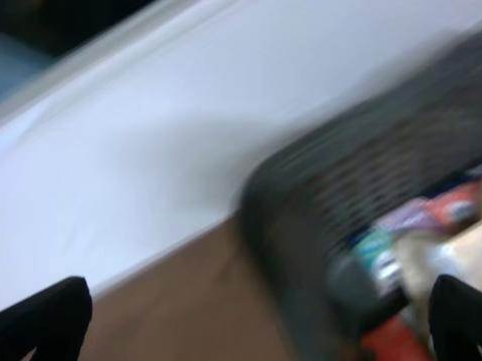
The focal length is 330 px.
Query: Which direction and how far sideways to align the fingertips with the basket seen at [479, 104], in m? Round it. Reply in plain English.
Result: Looks like 0.28 meters to the right.
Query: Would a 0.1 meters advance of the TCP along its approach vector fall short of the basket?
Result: Yes
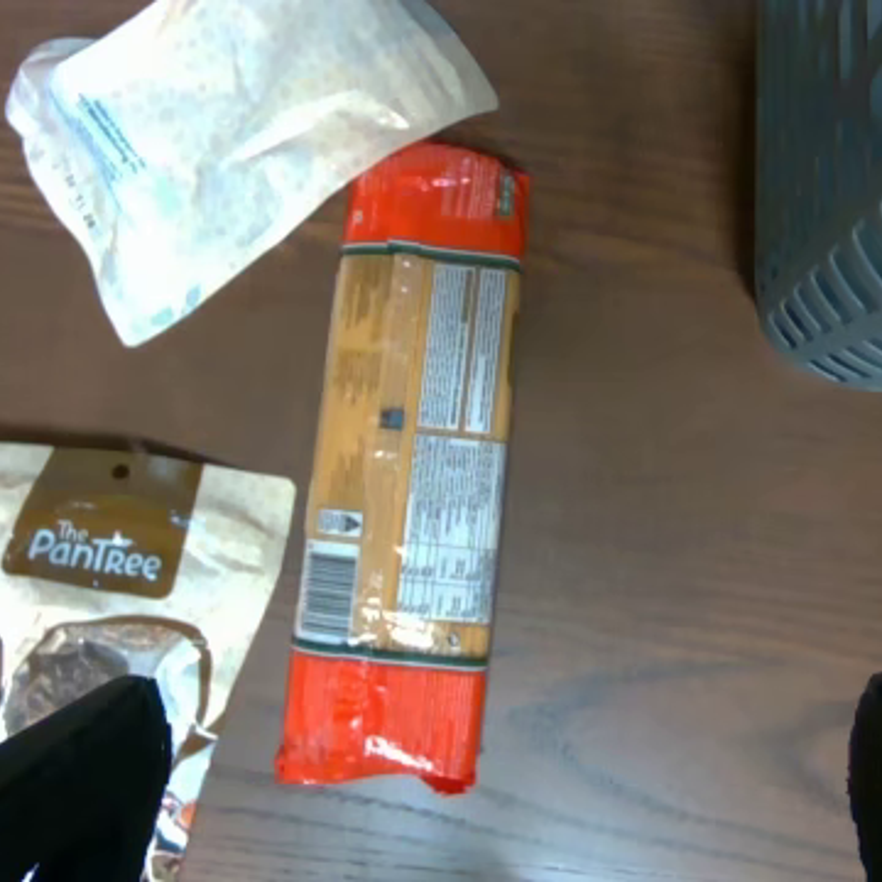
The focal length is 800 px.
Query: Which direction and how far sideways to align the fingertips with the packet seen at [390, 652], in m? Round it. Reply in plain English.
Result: Looks like 0.04 meters to the left.
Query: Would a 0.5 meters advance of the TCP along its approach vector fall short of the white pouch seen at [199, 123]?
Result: No
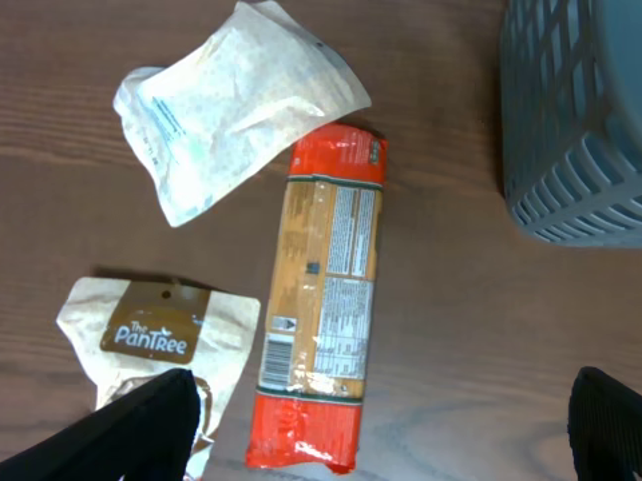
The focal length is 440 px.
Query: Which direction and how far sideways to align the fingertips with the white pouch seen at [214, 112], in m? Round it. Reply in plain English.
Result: Looks like 0.14 meters to the left.
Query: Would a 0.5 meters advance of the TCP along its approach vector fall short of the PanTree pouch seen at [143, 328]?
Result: No
